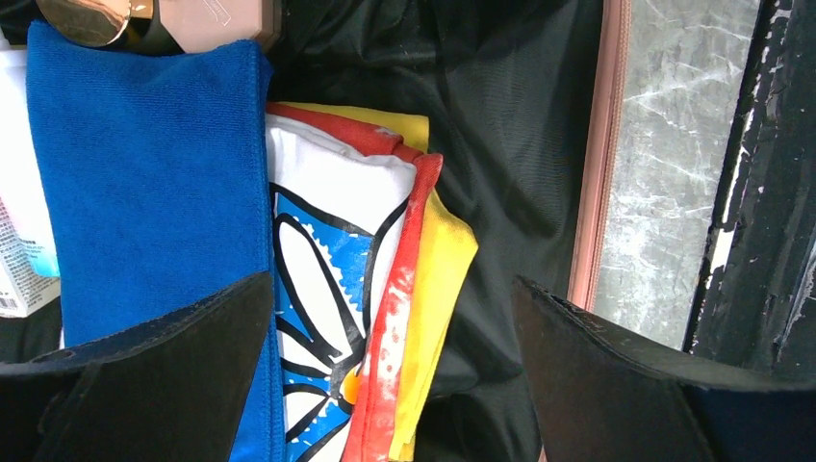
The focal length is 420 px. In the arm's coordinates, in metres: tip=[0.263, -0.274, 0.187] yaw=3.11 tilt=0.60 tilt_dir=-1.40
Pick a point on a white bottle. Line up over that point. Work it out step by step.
White bottle: at (21, 183)
Spot straight below the gripper: (415, 222)
Gap right in the picture ≈ -0.236 m
Gap up in the picture ≈ 0.014 m
Picture right, in the arm's axes = (cos(yaw), sin(yaw)) = (cos(3.11), sin(3.11)) = (-1.000, 0.032)
Picture up, in the arm's axes = (-sin(yaw), cos(yaw)) = (-0.032, -1.000)
Move = gap right × picture right + gap up × picture up = -0.236 × (-1.000, 0.032) + 0.014 × (-0.032, -1.000) = (0.236, -0.022) m
Goal = tip + move = (0.263, -0.274) + (0.236, -0.022) = (0.499, -0.296) m
Distance to move = √(0.236² + (-0.022)²) = 0.237 m
Already lined up (within 0.02 m)? 0.237 ≥ 0.02, so no
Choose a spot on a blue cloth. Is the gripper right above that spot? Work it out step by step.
Blue cloth: at (148, 122)
Spot straight below the gripper: (415, 222)
Gap right in the picture ≈ -0.139 m
Gap up in the picture ≈ 0.051 m
Picture right, in the arm's axes = (cos(yaw), sin(yaw)) = (cos(3.11), sin(3.11)) = (-1.000, 0.032)
Picture up, in the arm's axes = (-sin(yaw), cos(yaw)) = (-0.032, -1.000)
Move = gap right × picture right + gap up × picture up = -0.139 × (-1.000, 0.032) + 0.051 × (-0.032, -1.000) = (0.137, -0.055) m
Goal = tip + move = (0.263, -0.274) + (0.137, -0.055) = (0.400, -0.329) m
Distance to move = √(0.137² + (-0.055)²) = 0.148 m
Lined up (within 0.02 m)? 0.148 ≥ 0.02, so no
